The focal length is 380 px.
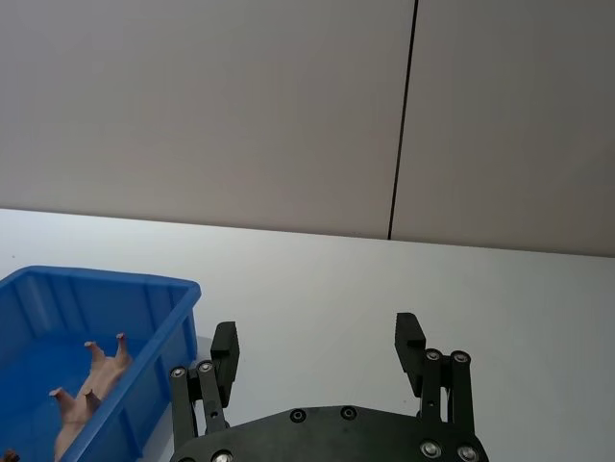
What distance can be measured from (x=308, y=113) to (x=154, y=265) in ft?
0.929

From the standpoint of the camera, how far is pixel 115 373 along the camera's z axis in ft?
0.941

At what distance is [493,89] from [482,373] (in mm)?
326

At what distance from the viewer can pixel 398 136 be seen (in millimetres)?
497

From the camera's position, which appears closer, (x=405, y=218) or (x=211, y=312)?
(x=211, y=312)

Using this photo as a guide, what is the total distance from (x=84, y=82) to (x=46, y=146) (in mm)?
128

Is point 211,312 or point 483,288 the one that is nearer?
point 211,312

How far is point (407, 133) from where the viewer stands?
19.39 inches

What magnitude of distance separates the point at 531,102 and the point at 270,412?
1.472ft

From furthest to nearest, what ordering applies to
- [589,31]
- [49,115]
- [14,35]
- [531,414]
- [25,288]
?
[49,115] → [14,35] → [589,31] → [25,288] → [531,414]

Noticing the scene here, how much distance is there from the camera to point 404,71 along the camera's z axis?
18.14 inches

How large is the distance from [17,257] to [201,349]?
322mm

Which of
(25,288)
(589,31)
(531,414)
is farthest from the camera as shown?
(589,31)

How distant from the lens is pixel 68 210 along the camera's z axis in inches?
24.39

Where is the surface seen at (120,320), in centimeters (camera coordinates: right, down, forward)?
(-17.4, 8.3, 35.3)

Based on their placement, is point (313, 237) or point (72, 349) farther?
point (313, 237)

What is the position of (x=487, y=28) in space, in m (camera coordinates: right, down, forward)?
(0.206, -0.230, 0.425)

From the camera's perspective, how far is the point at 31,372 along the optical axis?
0.324 metres

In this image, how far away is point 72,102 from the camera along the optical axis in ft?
1.751

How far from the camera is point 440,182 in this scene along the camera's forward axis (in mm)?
514

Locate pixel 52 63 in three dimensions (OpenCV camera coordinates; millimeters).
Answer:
(-345, -229, 511)

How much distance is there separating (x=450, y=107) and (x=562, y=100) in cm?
12.6

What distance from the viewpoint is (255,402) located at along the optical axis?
0.307 metres
